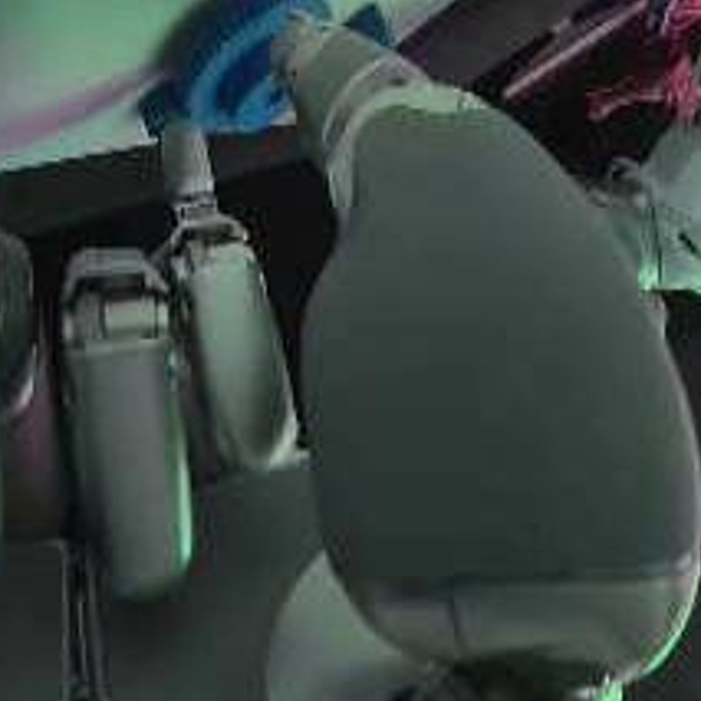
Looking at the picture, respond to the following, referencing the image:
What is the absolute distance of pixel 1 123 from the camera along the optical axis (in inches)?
4.09

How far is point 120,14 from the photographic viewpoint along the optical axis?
0.309 ft

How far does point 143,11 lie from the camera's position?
9.9 cm

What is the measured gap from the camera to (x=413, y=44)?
27.1 cm

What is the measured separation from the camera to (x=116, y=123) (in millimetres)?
152

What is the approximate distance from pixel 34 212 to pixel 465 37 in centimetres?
34.0

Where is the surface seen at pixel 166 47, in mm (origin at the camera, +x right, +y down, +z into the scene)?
(-61, -78, 123)

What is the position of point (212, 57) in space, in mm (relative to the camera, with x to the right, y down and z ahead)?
(-43, -72, 119)

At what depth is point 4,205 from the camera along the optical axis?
0.534ft

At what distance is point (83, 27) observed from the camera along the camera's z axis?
0.09m

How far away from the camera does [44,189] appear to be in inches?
6.87

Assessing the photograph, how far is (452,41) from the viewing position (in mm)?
316

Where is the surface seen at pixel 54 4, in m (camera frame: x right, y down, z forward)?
(-0.071, -0.062, 0.075)
